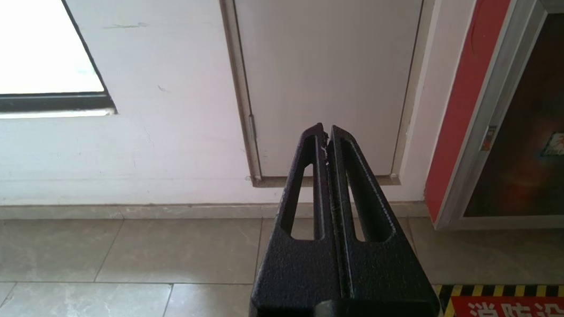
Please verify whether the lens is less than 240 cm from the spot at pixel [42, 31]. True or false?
true

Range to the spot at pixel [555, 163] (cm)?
roughly 95.1 cm

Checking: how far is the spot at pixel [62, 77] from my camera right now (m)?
roughly 1.161 m

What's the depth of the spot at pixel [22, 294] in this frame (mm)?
roughly 1305 mm

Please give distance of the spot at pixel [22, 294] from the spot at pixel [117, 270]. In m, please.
roughly 0.341 m

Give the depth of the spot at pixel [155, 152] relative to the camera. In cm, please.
roughly 127.0 cm

